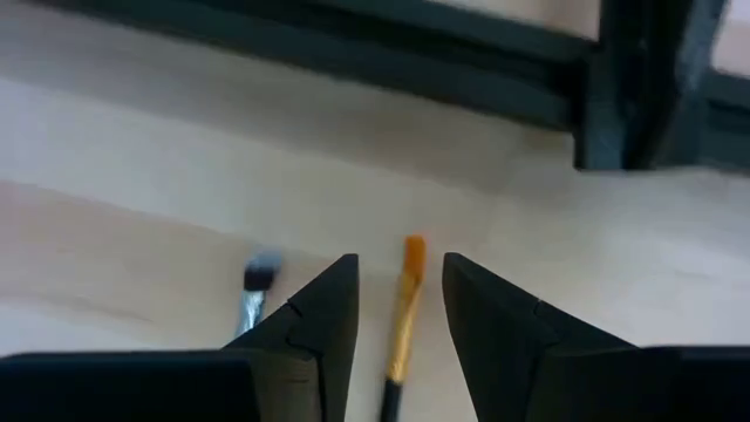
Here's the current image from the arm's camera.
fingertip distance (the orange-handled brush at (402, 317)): 1.9 cm
